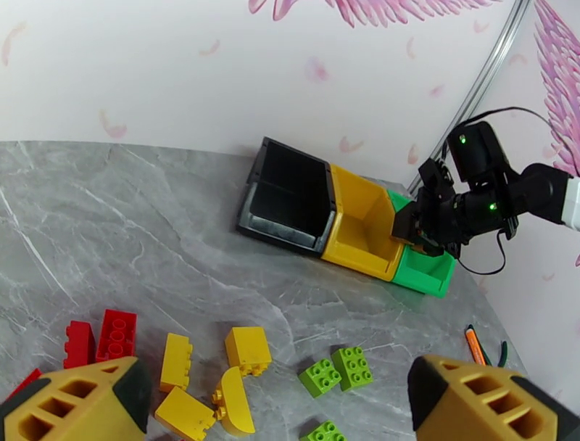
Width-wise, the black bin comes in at 124 millimeters.
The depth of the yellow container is 413 millimeters.
